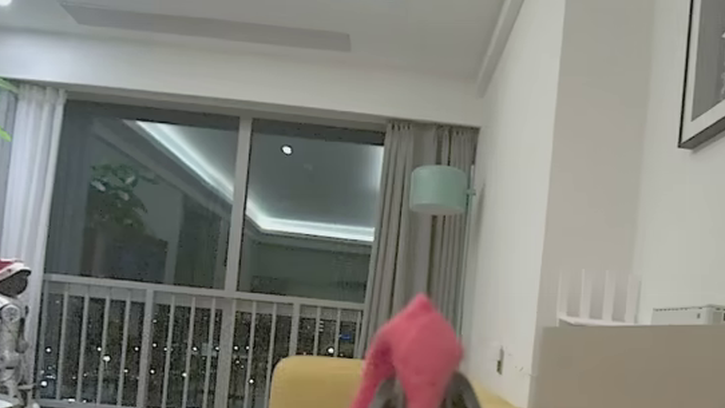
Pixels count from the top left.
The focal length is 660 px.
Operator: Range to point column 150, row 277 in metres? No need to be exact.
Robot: Approximately 3.6 metres.
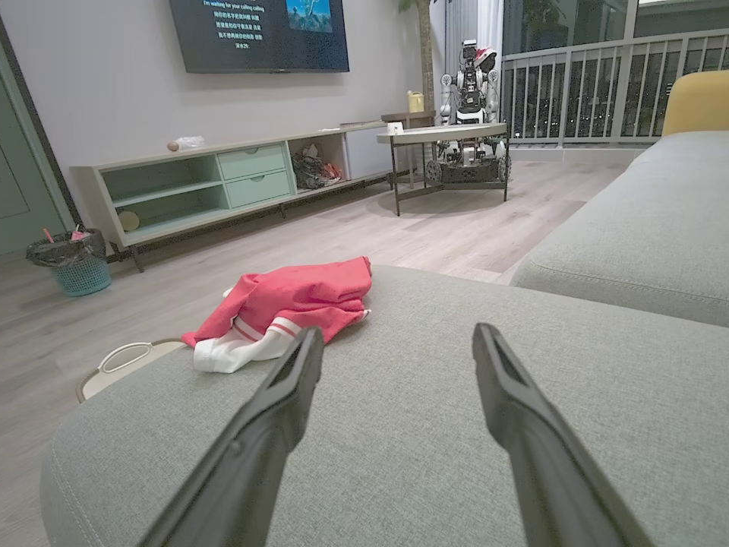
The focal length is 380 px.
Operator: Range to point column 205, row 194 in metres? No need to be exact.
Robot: Approximately 2.1 metres.
